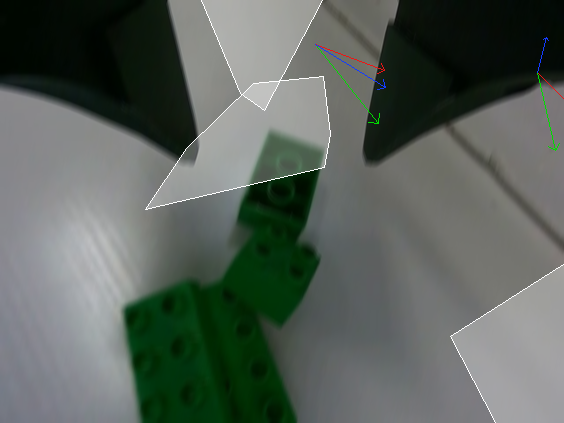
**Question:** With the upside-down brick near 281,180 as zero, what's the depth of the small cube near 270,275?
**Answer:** -3.1 centimeters

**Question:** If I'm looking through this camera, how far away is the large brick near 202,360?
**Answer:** 12.4 centimeters

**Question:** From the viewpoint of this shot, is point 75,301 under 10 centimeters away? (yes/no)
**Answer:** No

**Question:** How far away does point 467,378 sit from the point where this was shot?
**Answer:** 16.2 centimeters

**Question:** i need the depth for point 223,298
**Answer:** 14.3 centimeters

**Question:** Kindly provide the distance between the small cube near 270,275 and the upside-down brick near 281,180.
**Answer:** 5.0 centimeters

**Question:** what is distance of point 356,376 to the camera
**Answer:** 15.2 centimeters

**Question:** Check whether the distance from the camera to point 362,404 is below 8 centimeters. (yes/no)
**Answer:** No

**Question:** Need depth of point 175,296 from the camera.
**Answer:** 13.3 centimeters

